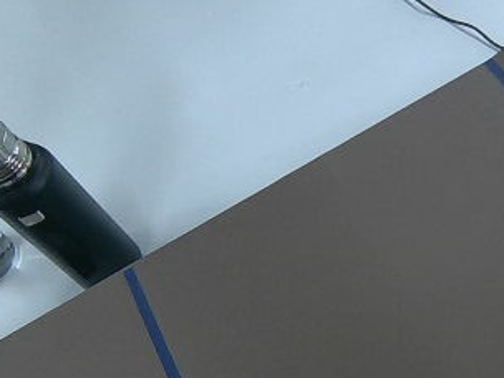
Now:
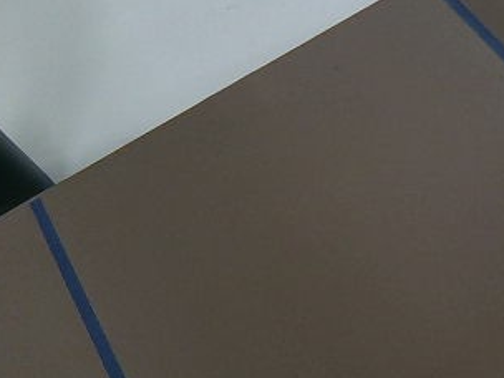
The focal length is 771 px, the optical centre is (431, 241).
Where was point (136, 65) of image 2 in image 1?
[216, 139]
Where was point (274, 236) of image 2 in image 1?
[345, 307]
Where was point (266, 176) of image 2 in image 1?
[338, 251]
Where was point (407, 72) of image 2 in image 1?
[468, 154]
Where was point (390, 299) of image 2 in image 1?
[452, 370]
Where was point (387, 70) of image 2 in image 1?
[450, 152]
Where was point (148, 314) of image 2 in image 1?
out of view
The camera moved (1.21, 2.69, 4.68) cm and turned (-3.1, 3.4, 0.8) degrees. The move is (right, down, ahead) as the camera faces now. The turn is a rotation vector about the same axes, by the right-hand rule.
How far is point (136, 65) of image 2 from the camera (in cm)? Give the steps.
Match in image 1: (216, 139)
Lens distortion: small
Without the rotation = (216, 139) rotated by (3.1, -3.4, -0.8) degrees = (162, 97)
Shift in y = 97 - 65 = 32 px
Pixels from centre = 97 - 241 = -144 px
Depth = (focal length · move down - pixels from centre · move ahead) / shift = (771 · 2.69 - (-144) · 4.68) / 32 = (2073.99 - (-673.92)) / 32 = 2747.91 / 32 = 85.9 cm
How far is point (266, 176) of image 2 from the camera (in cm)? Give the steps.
Match in image 1: (338, 251)
Lens distortion: small
Without the rotation = (338, 251) rotated by (3.1, -3.4, -0.8) degrees = (291, 211)
Shift in y = 211 - 176 = 35 px
Pixels from centre = 211 - 241 = -30 px
Depth = (focal length · move down - pixels from centre · move ahead) / shift = (771 · 2.69 - (-30) · 4.68) / 35 = (2073.99 - (-140.4)) / 35 = 2214.39 / 35 = 63.3 cm
